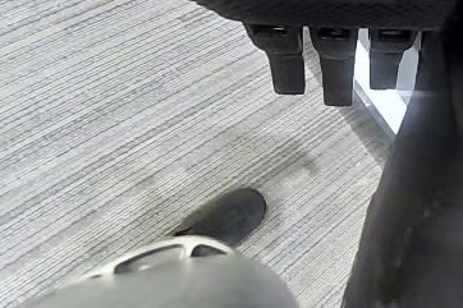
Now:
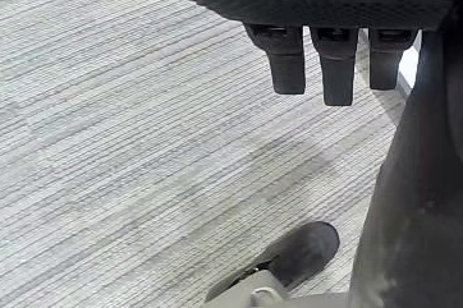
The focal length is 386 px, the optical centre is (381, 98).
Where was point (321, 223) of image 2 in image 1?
[250, 189]
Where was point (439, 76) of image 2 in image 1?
on the gripper
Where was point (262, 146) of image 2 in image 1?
[188, 112]
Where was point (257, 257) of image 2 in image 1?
[180, 224]
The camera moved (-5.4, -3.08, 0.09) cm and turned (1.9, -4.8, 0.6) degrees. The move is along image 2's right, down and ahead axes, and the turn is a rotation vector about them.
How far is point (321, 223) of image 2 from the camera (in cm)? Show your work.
Same point in image 1: (250, 189)
Lens distortion: small
Without the rotation = (250, 189) rotated by (-1.9, 4.8, -0.6) degrees = (285, 201)
Disparity in x = 285 - 321 = -36 px
Pixels from centre = 285 - 381 = -96 px
Depth = (focal length * move right - pixels from centre * move ahead) / disparity = (386 * (-5.4) - (-96) * 0.09) / (-36) = (-2084.4 - (-8.64)) / (-36) = -2075.76 / (-36) = 57.7 cm
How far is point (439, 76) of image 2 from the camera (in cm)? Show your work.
Same point in image 1: it moves with the camera, so can't triangulate
Depth by eye: about 7.4 cm
